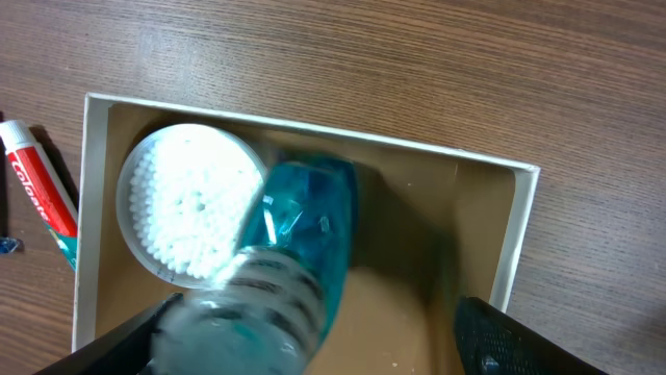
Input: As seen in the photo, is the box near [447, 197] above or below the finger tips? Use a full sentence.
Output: The box near [447, 197] appears above the finger tips in the photo.
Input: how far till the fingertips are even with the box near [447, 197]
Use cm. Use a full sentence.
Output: Measured along the approach axis, the fingertips are short of the box near [447, 197] by 13.4 cm.
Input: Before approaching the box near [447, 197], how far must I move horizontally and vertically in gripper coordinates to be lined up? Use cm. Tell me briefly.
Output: Go 7.9 cm to the right and 3.1 cm down.
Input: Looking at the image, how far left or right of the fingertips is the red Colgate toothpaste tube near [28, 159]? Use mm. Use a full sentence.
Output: The TCP must translate sideways to align with the red Colgate toothpaste tube near [28, 159], by 216 mm to the left.
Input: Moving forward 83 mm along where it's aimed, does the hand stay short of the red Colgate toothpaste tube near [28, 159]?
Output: yes
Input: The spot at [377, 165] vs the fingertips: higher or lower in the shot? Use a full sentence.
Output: In the shot, the spot at [377, 165] appears higher than the fingertips.
